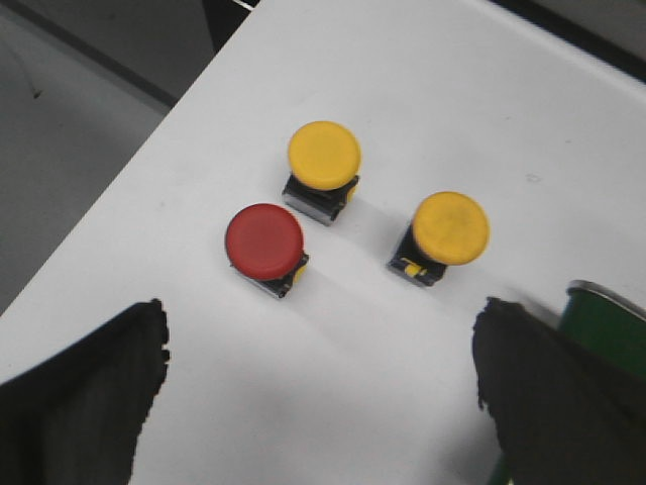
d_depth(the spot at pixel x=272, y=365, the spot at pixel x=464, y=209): 4.3 cm
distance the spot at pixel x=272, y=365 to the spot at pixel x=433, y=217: 13.0 cm
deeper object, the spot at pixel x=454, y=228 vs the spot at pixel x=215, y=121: the spot at pixel x=215, y=121
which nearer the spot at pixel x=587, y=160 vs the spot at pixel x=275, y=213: the spot at pixel x=275, y=213
